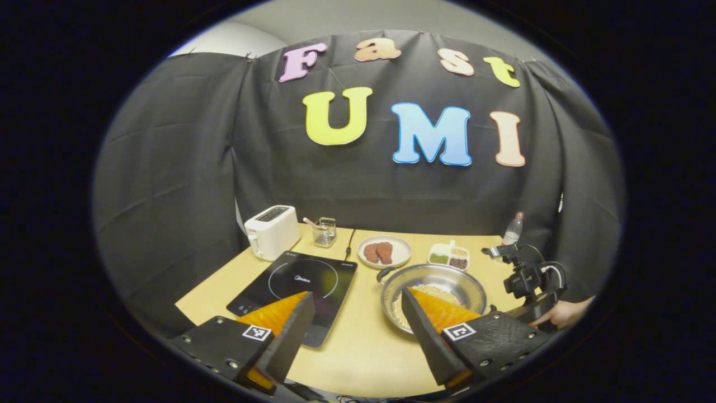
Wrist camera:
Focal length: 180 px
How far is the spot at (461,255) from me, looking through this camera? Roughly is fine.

62 cm

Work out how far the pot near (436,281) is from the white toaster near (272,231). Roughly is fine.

60 cm

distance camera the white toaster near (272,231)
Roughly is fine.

61 cm

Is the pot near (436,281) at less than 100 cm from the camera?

yes

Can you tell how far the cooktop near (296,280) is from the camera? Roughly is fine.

47 cm

